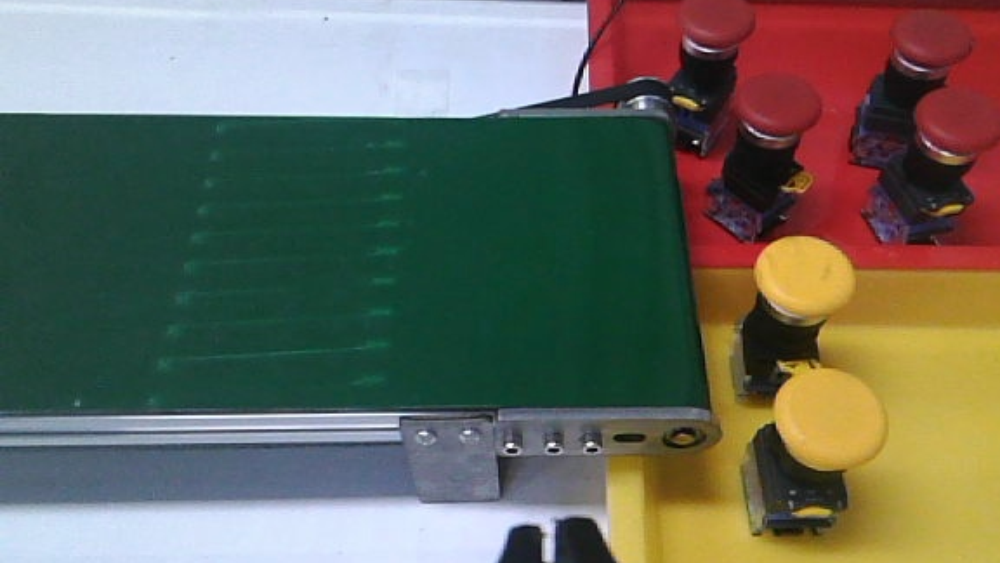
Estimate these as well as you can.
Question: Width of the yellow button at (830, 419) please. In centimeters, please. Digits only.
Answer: 3.6

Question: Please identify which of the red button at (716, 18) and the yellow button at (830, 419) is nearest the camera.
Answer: yellow button

